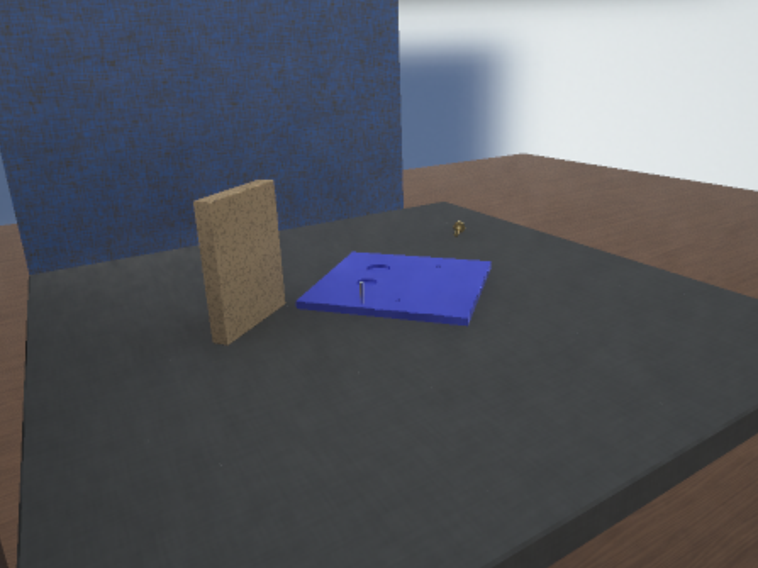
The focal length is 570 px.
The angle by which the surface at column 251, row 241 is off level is 90°.
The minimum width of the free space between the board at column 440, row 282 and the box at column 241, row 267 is 2 cm.
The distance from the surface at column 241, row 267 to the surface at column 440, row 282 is 24 cm.
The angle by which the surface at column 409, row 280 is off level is 0°.
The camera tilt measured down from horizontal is 22°.
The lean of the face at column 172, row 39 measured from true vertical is 0°.
